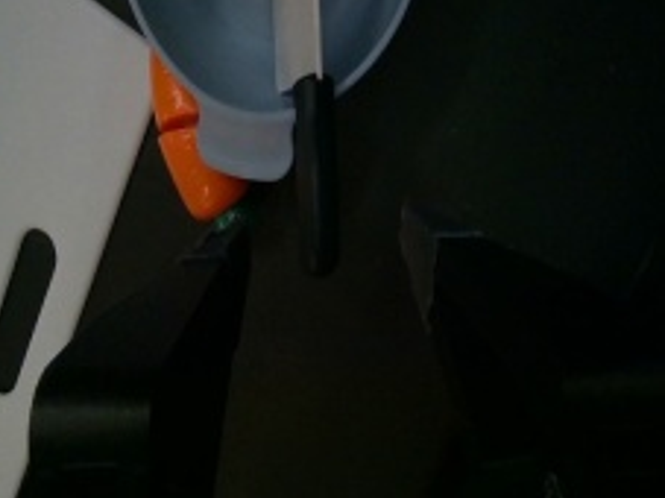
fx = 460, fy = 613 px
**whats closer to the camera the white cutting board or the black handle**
The black handle.

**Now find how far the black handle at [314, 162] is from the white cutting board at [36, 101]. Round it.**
17 cm.

